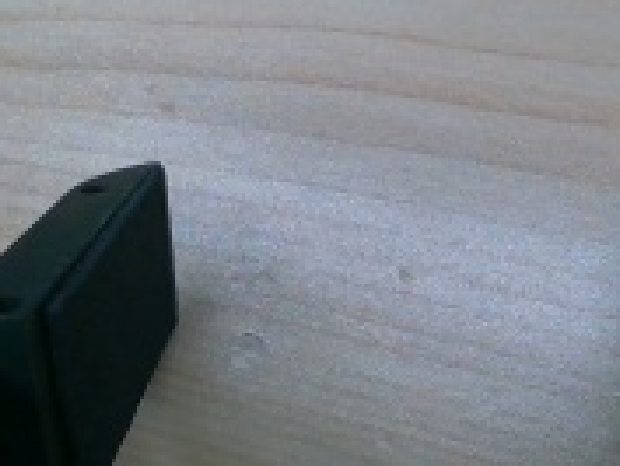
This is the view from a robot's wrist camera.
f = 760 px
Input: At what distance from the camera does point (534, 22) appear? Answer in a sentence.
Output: Its depth is about 5.0 inches.
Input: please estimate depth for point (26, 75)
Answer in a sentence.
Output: Point (26, 75) sits about 5.0 inches away.
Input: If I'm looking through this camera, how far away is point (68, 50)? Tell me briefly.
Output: About 5.1 inches from the camera.
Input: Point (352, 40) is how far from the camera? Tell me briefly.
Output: Approximately 5.0 inches.
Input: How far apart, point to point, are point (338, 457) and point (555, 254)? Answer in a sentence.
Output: It's about 1.7 inches.
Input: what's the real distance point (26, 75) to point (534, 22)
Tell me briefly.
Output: About 3.4 inches.
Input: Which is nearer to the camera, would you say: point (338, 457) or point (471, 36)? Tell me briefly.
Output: Point (338, 457), by the look of it.
